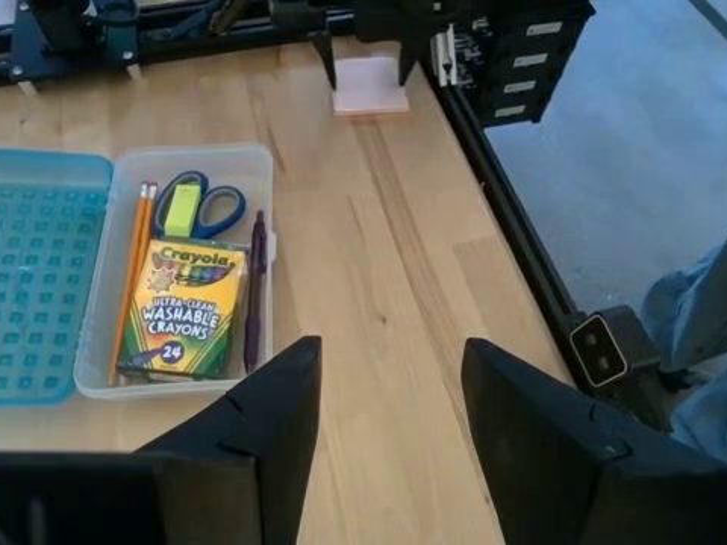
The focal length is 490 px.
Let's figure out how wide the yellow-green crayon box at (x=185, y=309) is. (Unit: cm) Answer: Maybe 7.8 cm.
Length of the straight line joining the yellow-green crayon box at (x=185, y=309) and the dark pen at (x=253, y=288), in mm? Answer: Around 54 mm.
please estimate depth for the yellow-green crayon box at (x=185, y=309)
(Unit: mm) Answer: 347 mm, roughly.
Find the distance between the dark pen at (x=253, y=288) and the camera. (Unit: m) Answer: About 0.376 m from the camera.
